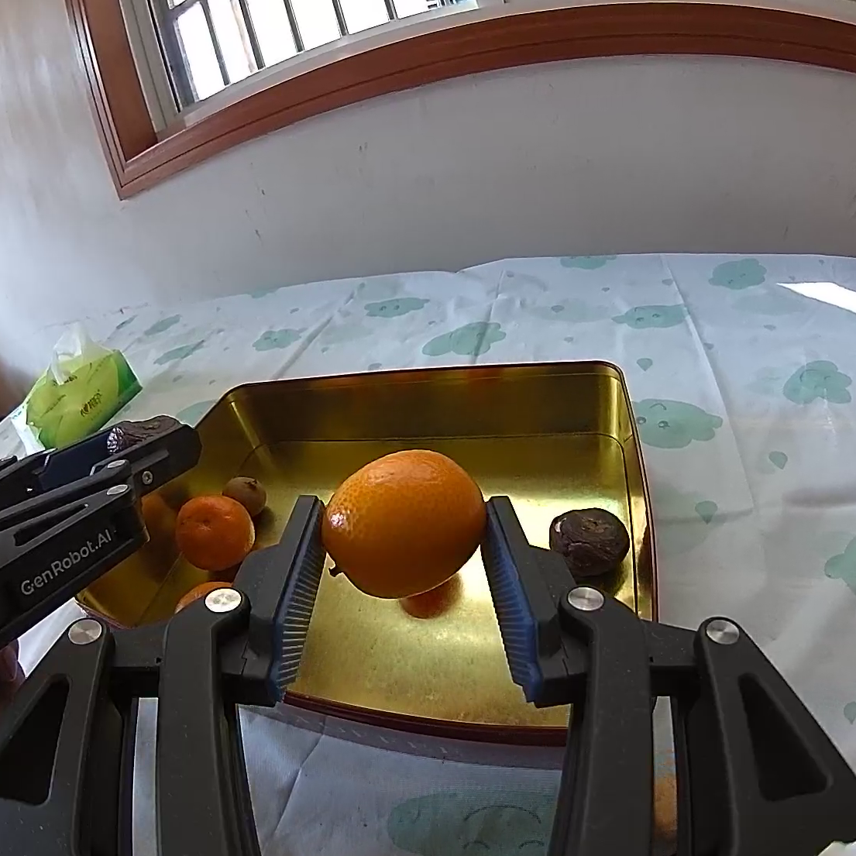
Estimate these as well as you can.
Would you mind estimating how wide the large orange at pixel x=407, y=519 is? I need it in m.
0.038 m.
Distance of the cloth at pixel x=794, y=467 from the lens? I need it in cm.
18.2 cm.
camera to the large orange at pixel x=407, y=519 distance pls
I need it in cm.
10.0 cm.
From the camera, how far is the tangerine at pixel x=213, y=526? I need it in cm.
21.5 cm.
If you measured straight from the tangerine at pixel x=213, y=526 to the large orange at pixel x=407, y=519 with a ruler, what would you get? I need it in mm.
153 mm.
